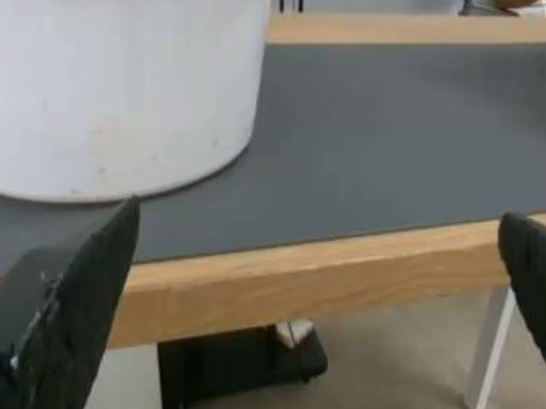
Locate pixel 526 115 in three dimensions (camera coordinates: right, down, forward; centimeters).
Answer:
(23.2, -6.1, 42.7)

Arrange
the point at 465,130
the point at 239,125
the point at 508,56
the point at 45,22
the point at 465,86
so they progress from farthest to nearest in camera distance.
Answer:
the point at 508,56, the point at 465,86, the point at 465,130, the point at 239,125, the point at 45,22

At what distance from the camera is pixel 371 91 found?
46.9 centimetres

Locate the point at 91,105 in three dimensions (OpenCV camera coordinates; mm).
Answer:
(-86, -35, 226)

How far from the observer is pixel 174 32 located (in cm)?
23.1

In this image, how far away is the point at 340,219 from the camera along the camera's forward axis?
254 millimetres

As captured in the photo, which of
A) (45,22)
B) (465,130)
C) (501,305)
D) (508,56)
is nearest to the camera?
(45,22)

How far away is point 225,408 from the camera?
123.3 centimetres

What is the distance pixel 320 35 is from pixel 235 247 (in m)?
0.53

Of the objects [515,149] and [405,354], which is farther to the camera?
[405,354]

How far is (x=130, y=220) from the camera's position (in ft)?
0.41

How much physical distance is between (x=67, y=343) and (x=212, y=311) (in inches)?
4.77

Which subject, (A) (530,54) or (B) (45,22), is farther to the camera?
(A) (530,54)

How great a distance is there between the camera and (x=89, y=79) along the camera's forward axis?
220 mm

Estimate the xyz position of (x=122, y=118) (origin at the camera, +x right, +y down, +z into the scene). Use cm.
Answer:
(-7.5, -3.2, 23.6)

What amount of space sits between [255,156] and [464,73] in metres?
0.35

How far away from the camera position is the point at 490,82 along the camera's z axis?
0.52m

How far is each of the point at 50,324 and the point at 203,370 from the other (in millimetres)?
1212

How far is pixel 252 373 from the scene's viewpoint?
125.1cm

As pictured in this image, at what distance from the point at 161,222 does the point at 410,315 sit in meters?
1.44

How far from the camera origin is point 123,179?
0.822 feet

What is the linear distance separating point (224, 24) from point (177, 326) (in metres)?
0.12

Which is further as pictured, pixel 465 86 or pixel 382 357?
pixel 382 357
